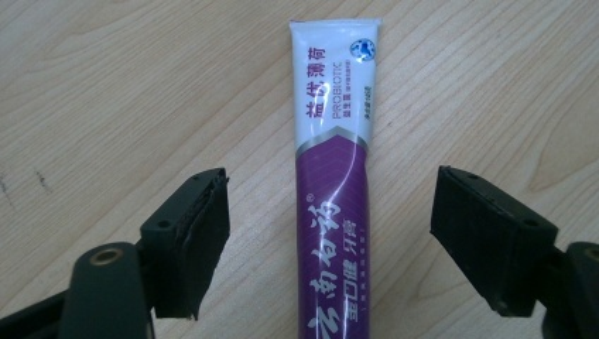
The point at <167, 187> is how far from the camera in mm?
160
What's the camera depth reading for the tube located at <336, 184> in mm?
127
What depth would a depth sensor at the camera report for the point at <503, 117> in mm?
144
Range to the point at <363, 60> in mm?
145
